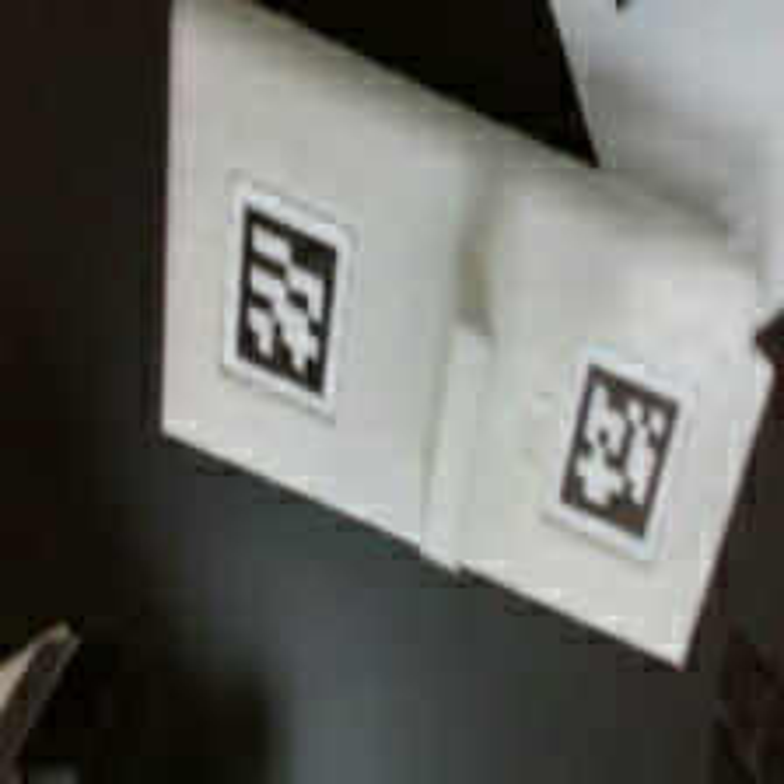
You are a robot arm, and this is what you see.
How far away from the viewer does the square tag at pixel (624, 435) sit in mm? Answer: 120 mm
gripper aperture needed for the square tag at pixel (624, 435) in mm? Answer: 25 mm
